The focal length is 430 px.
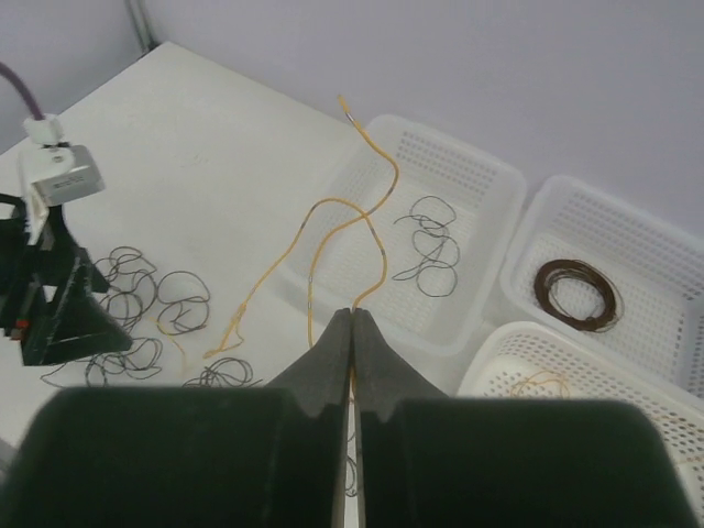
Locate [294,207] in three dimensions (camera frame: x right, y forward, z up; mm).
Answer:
(-98, 713, 104)

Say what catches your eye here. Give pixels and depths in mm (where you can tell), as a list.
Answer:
- neat dark brown coil (578,292): 684 mm
- thin yellow-tan wire (396,173)

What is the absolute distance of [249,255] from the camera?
0.661m

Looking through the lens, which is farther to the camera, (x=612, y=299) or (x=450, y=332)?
(x=612, y=299)

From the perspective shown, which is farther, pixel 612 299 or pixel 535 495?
pixel 612 299

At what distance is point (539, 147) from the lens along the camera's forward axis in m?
0.663

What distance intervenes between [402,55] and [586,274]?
0.457 m

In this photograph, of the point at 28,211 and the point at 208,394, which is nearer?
the point at 208,394

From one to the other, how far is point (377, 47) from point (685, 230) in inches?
21.65

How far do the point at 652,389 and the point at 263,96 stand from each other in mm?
799

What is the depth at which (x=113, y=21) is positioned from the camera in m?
0.838

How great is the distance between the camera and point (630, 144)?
59.2 cm

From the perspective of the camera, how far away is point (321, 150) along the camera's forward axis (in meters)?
0.784

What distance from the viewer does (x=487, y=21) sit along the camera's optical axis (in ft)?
1.847

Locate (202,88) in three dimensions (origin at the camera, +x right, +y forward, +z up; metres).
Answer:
(-0.295, 0.836, 0.355)

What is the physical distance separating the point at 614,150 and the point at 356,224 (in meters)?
0.393

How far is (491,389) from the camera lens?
0.592 meters

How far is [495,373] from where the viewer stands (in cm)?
60.4
